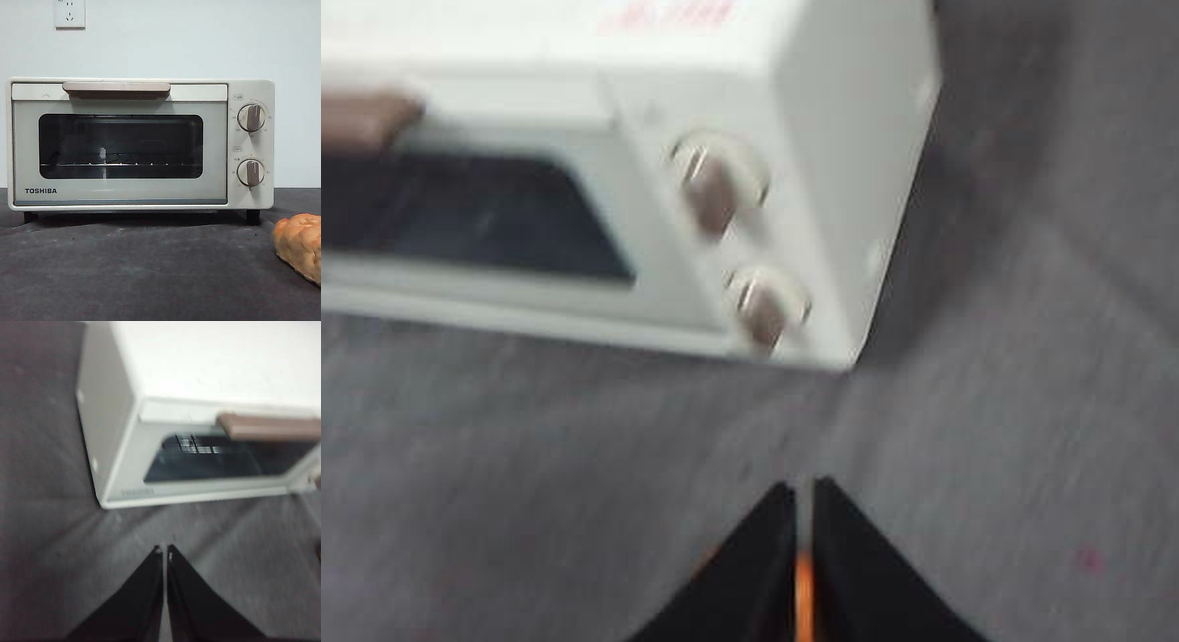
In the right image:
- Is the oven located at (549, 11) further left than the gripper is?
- Yep
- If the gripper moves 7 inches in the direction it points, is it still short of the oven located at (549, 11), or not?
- Yep
